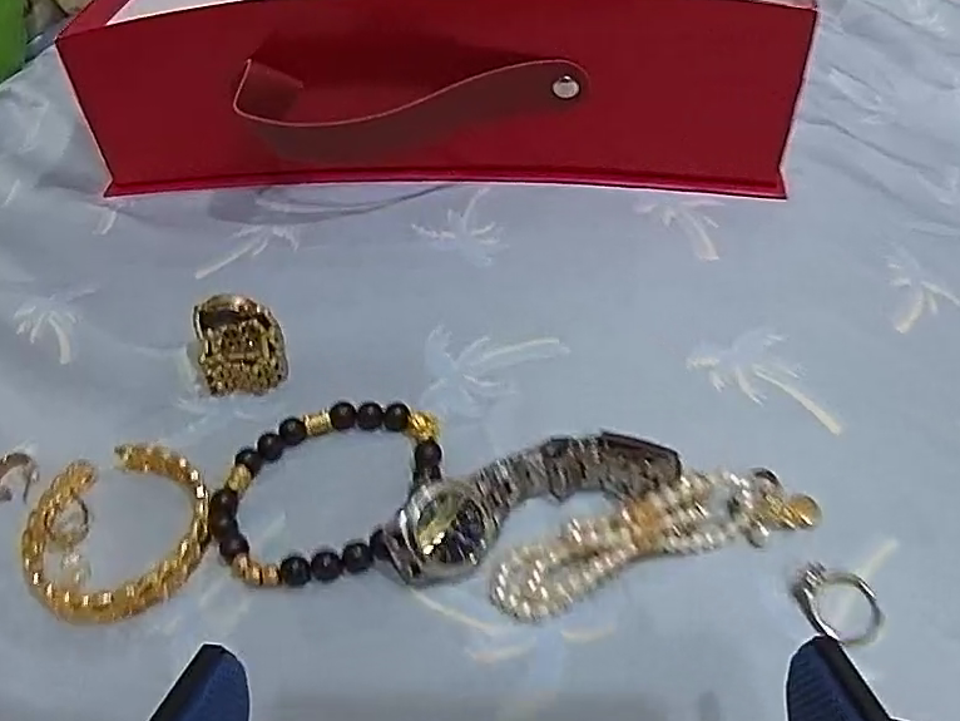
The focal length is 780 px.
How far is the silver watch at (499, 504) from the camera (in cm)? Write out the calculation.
Actual size ≈ 7.7 cm
Edges: (385, 555), (645, 440)
Apparent size = sqrt((645 - 385)^2 + (555 - 440)^2) = 284 px
Depth = focal length * actual size / apparent size = 780 * 7.7 / 284 = 21.1 cm
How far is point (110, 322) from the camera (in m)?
0.266
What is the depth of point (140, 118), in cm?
30.4
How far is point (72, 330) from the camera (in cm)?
26.3
